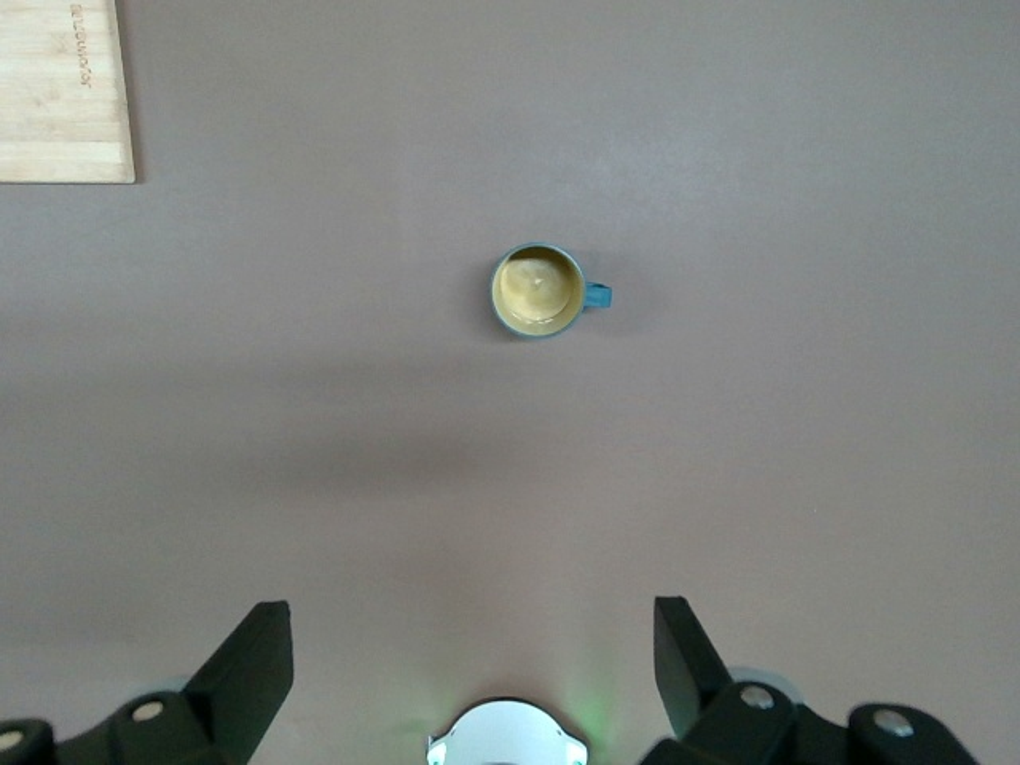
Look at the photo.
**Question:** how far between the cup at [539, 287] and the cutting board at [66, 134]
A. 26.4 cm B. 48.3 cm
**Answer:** B.

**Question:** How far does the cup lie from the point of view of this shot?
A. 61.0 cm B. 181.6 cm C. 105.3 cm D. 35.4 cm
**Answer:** A.

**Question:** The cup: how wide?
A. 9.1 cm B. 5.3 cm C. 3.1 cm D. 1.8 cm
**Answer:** A.

